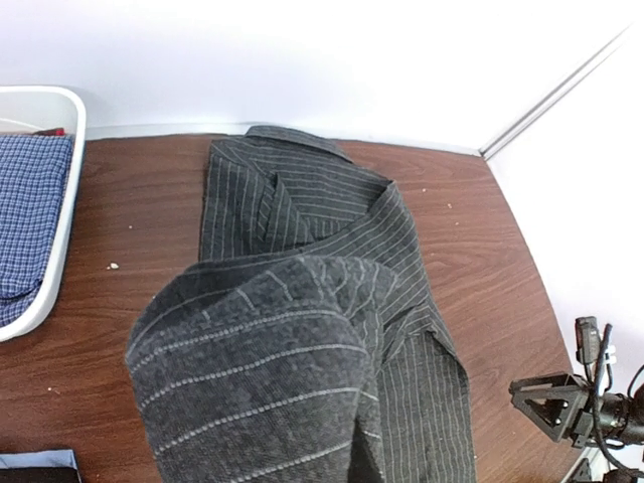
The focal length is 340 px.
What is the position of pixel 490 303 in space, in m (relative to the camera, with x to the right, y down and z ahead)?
(0.266, 0.086, 0.516)

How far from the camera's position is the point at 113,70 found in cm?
30.3

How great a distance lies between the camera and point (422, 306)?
427 mm

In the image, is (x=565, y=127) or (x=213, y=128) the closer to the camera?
(x=213, y=128)

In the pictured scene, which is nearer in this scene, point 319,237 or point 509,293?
point 319,237

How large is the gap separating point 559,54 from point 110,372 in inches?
33.46

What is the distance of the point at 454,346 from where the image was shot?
0.440 m

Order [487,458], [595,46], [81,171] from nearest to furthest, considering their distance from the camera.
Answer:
[81,171]
[487,458]
[595,46]

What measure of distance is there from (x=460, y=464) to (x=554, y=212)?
22.13 inches

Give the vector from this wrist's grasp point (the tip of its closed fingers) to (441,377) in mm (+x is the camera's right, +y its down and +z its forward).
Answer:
(146, 114, 319)

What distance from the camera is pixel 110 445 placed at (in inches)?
9.00

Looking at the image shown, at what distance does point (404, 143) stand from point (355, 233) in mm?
284

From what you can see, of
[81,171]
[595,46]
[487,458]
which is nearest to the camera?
[81,171]

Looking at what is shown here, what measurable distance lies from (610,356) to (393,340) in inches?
10.64

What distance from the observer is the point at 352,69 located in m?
0.438

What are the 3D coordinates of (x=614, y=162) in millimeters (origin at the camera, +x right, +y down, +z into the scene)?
(571, -179, 500)

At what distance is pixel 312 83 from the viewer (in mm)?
441

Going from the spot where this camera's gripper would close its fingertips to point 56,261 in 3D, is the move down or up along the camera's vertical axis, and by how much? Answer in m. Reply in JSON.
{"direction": "up", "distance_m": 0.045}

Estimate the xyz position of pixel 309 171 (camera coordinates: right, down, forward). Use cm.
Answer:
(-2.8, -10.6, 44.0)

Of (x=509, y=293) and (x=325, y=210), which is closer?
(x=325, y=210)

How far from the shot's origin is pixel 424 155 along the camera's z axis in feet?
1.992

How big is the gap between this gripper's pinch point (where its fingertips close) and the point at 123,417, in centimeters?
26.4

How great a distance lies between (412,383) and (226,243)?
27.3cm

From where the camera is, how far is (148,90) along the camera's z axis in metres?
0.350

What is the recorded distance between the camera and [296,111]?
48.5 cm

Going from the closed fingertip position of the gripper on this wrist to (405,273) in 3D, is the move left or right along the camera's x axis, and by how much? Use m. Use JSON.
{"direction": "right", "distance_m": 0.097}

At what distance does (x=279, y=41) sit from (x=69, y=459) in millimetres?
498
